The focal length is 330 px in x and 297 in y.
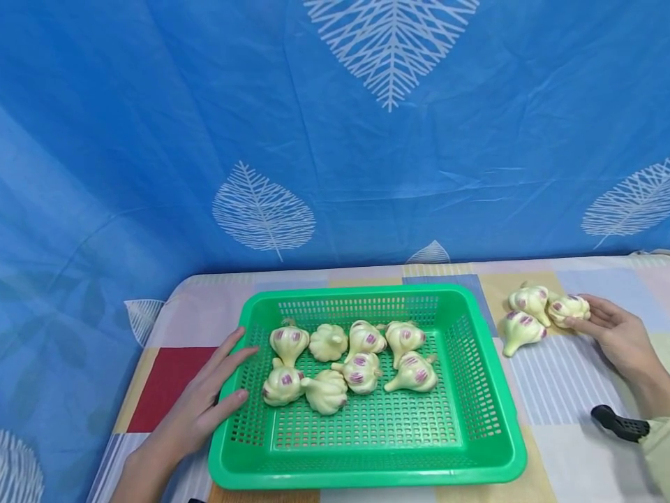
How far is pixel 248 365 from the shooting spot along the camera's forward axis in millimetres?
459

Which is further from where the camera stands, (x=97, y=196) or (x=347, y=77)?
(x=97, y=196)

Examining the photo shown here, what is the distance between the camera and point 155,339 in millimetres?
594

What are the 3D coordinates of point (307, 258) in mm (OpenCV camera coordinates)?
(-55, 16, 659)

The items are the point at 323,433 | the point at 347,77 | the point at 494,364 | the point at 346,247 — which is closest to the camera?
the point at 347,77

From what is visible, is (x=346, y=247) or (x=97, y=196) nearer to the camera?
(x=97, y=196)

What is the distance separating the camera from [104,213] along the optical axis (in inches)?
19.76

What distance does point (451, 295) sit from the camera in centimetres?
48.8

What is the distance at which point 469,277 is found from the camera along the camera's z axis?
2.027 feet

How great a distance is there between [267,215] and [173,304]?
276 mm

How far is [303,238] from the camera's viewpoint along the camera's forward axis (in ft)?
1.981

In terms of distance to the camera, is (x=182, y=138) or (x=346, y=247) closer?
(x=182, y=138)

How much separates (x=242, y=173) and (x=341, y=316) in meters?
0.295

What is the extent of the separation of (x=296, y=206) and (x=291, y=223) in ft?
0.165

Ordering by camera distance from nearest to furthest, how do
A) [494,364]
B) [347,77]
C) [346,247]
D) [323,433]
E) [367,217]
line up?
[347,77], [494,364], [323,433], [367,217], [346,247]

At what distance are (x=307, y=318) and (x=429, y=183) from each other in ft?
1.014

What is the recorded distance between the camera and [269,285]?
0.636 m

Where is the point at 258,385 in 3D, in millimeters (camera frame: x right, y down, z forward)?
(-107, 211, 466)

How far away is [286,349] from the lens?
506mm

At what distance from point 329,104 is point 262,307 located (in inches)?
12.80

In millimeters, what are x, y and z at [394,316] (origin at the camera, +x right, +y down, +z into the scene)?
(102, 124, 556)

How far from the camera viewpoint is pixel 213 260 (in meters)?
0.667

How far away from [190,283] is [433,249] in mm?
487
